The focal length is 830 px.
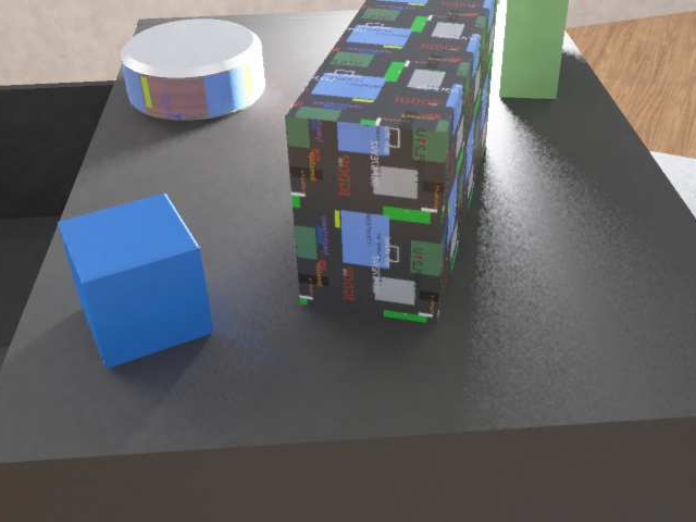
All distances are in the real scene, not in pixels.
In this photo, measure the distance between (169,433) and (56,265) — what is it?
12.6 cm

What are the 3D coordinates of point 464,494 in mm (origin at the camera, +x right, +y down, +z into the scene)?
(45, 91, 322)

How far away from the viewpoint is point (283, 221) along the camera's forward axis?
41.4 cm

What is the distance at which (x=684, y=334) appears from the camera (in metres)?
0.339

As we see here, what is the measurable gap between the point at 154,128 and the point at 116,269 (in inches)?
8.03

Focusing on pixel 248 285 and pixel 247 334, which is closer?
pixel 247 334

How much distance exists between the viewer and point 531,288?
0.365 metres

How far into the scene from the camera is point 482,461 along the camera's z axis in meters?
0.311

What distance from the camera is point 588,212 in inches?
16.22

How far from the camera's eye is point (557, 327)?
0.344 meters

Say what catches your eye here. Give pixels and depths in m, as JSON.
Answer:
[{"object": "cube", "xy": [137, 278], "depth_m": 0.316}, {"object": "can", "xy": [194, 70], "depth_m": 0.480}, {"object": "box", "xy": [390, 156], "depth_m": 0.305}]

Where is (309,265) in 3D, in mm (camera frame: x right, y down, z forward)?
(-16, 2, 346)

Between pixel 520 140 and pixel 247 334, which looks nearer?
pixel 247 334

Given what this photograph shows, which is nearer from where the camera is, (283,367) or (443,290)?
(283,367)

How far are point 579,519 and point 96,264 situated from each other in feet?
0.708

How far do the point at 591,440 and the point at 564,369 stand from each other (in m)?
0.030

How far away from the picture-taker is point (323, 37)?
60.2cm

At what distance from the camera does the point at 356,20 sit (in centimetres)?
37.9
